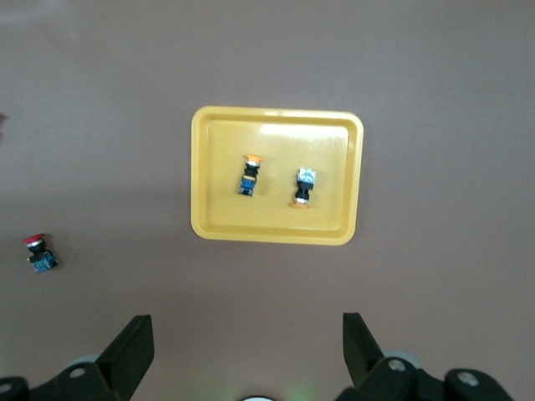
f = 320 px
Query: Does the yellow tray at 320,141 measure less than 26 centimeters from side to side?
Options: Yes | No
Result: No
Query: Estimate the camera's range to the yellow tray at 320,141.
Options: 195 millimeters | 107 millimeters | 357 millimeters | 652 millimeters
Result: 652 millimeters
